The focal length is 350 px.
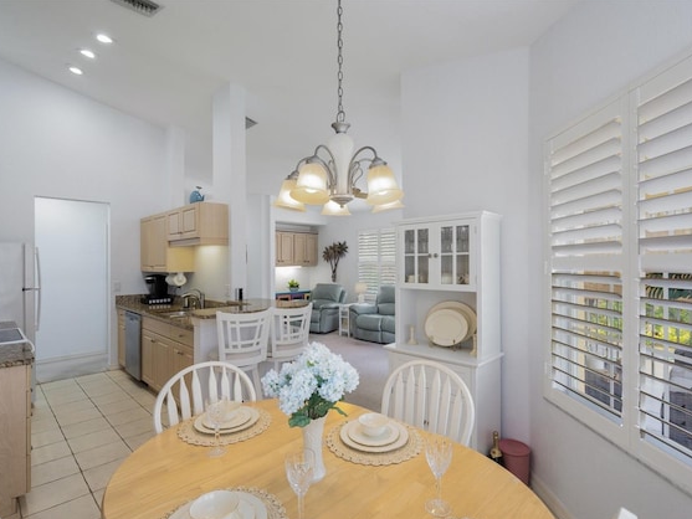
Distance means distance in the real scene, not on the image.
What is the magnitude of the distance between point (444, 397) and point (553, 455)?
105 centimetres

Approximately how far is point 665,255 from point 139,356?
15.5ft

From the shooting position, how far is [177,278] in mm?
4371

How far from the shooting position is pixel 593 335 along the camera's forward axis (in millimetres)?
1810

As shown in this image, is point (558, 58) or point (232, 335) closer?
point (558, 58)

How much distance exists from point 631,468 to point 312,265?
7917mm

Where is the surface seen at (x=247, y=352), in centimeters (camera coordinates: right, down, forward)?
(-83, 79, 296)

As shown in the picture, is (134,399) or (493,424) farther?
(134,399)

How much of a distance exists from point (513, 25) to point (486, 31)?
0.55 feet

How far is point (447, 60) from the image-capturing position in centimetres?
270

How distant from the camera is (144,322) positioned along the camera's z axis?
3988 mm

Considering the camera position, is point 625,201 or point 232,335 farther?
point 232,335

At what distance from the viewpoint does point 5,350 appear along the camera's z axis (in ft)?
7.33

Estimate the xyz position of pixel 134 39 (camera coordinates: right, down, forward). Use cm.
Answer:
(-178, -186, 295)

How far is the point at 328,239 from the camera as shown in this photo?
8.99 metres

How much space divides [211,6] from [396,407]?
281cm

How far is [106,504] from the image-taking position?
41.1 inches

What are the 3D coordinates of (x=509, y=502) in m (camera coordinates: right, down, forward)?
(0.49, 0.73, 1.04)

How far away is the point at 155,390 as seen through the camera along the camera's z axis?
12.6 feet

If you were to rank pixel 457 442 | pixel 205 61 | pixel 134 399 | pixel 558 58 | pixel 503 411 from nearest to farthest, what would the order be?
pixel 457 442 → pixel 558 58 → pixel 503 411 → pixel 205 61 → pixel 134 399

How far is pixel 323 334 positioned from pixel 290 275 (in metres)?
2.25

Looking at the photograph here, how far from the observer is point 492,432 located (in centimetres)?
242

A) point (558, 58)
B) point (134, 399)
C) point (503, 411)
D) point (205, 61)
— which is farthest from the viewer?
point (134, 399)
